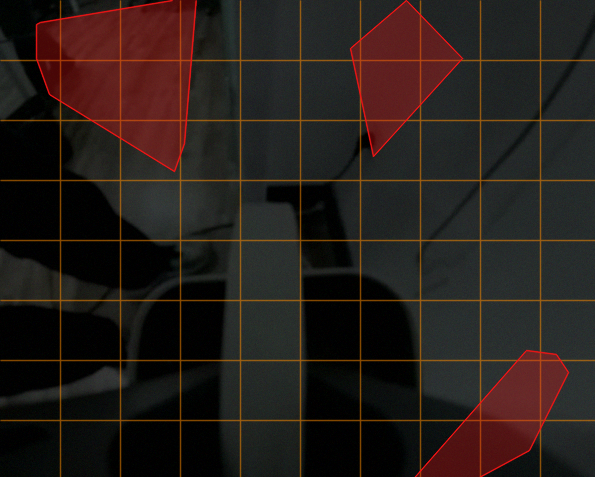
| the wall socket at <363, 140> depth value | 50.3 cm |
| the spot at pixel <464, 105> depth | 27.6 cm |
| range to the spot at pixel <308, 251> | 75.1 cm |
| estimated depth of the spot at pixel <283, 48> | 37.5 cm |
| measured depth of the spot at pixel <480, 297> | 28.3 cm |
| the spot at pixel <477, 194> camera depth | 28.1 cm |
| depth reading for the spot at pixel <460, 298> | 31.5 cm |
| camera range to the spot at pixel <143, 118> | 90.5 cm |
